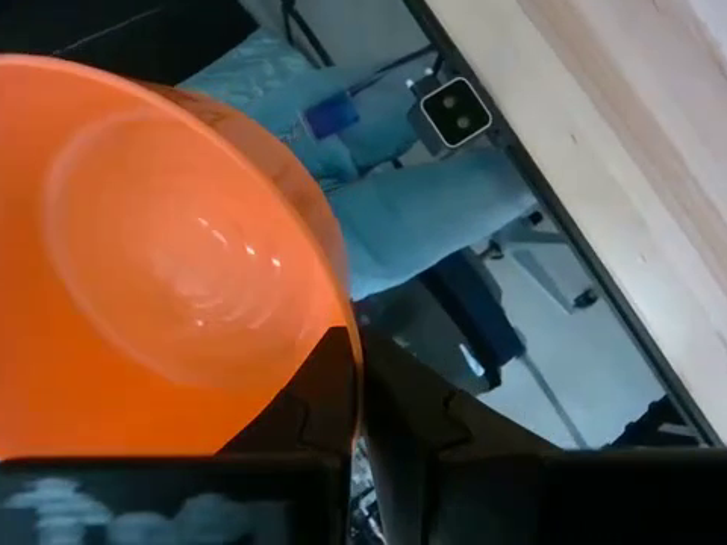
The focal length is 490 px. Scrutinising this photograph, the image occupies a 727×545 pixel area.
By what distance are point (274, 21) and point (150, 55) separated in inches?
24.46

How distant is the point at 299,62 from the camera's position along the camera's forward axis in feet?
7.44

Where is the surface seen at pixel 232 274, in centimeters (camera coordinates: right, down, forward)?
(-3.8, 0.1, 13.9)

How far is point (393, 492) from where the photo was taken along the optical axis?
79 mm

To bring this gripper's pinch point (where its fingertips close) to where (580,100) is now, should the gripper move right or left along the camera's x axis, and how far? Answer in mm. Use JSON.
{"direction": "right", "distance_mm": 133}

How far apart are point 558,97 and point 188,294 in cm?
28.1

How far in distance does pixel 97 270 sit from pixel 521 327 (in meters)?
2.04

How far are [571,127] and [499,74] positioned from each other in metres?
0.07

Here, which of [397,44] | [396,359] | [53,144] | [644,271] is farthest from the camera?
[397,44]

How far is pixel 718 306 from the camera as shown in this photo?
12.48 inches

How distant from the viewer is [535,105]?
34.5 cm

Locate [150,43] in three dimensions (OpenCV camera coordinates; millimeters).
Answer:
(-1024, -1105, 2261)

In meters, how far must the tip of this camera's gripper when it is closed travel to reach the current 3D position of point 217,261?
0.06

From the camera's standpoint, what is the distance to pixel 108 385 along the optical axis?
144 mm

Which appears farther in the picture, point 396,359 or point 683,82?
point 683,82

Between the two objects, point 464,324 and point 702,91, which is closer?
point 702,91

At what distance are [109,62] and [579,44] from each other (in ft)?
8.06

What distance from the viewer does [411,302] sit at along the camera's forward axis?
55.14 inches

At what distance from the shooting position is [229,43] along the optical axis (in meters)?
2.36

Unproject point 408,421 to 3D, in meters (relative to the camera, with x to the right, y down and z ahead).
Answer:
(0.006, 0.020, 0.068)

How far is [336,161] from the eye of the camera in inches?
32.25

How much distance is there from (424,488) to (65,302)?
0.13m

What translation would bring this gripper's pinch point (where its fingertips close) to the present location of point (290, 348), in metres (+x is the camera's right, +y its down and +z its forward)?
(-0.022, 0.004, 0.033)

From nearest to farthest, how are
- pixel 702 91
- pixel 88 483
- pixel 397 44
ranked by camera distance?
pixel 88 483 < pixel 702 91 < pixel 397 44

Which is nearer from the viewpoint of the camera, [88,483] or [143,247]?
[88,483]

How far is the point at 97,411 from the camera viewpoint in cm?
14.0

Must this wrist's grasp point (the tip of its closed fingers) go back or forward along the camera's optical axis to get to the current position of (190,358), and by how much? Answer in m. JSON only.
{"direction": "forward", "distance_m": 0.039}
